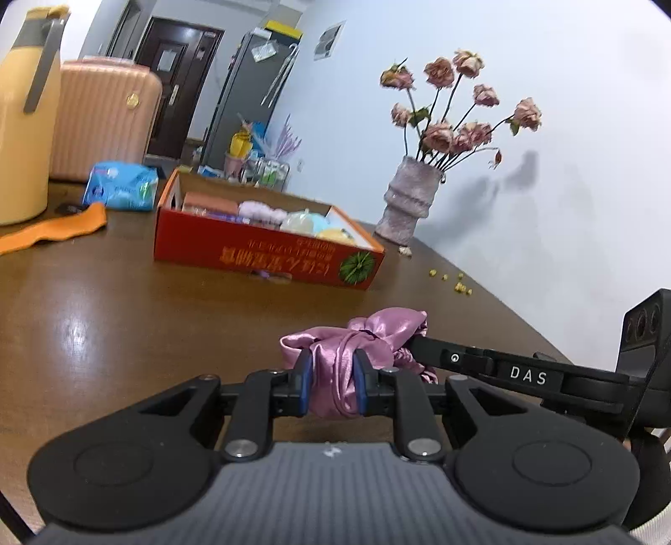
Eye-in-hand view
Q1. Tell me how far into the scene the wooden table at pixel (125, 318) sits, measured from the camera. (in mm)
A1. Estimated at 239 mm.

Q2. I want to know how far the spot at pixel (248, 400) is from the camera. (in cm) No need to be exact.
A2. That's 8 cm.

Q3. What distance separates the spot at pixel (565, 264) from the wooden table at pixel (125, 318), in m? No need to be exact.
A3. Roughly 0.85 m.

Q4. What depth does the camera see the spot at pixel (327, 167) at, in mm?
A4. Around 1714 mm.

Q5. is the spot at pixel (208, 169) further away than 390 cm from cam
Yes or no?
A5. no

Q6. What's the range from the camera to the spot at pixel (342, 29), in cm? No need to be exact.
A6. 176 cm, roughly.

